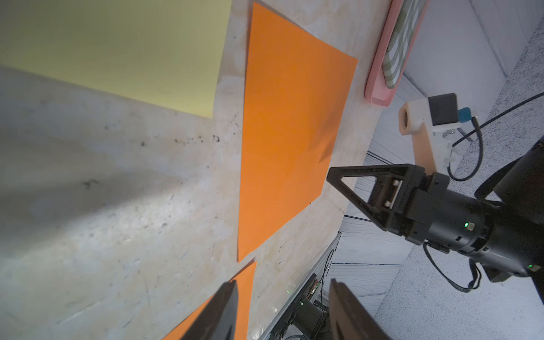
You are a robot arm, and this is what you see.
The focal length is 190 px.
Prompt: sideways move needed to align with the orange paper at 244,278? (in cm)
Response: 3.8 centimetres to the left

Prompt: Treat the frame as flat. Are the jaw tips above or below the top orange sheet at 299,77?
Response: below

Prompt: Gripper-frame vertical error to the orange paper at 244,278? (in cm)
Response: 10.2 centimetres down

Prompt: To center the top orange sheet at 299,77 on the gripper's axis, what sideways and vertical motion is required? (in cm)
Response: 1.8 centimetres to the right and 8.7 centimetres up

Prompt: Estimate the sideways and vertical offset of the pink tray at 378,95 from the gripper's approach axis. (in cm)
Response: 19.5 centimetres to the right and 5.7 centimetres up

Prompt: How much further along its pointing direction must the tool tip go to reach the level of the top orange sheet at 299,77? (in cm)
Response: about 11.8 centimetres

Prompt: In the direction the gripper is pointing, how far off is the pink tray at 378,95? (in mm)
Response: about 336 millimetres

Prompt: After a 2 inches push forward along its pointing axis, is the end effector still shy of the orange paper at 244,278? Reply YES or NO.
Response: YES

